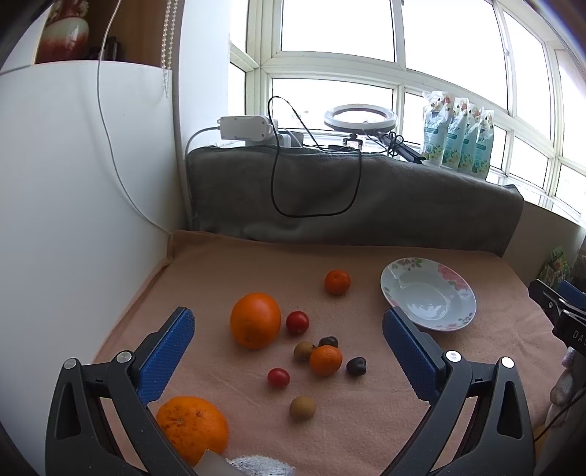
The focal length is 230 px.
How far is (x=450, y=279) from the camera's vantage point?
336 millimetres

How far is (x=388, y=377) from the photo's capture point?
21.5 centimetres

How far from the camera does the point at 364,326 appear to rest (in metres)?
0.29

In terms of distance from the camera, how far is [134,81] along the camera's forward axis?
0.22 metres

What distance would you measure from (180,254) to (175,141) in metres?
0.23

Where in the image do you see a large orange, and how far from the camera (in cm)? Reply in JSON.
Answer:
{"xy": [255, 320], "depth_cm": 24.3}

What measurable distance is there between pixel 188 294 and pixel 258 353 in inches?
6.32

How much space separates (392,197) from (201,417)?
42.7cm

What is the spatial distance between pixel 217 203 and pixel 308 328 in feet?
0.99

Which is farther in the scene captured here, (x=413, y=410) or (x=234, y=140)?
(x=234, y=140)

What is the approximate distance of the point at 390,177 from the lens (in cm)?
36.9

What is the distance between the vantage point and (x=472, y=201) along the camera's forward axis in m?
0.37

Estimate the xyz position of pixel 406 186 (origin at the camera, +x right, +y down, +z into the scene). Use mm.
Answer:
(218, -105, 369)

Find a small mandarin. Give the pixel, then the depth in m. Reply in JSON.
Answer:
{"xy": [325, 359], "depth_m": 0.218}

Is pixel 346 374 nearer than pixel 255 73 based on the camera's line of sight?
Yes

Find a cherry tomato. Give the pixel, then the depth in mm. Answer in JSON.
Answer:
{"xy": [278, 377], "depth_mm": 208}

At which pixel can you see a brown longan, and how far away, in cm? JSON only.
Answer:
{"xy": [303, 350], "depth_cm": 24.3}

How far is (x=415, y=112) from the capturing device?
92.0cm

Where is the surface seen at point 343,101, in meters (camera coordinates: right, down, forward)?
(0.279, -0.726, 0.968)

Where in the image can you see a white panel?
(72,182)

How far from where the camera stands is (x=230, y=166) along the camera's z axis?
400mm
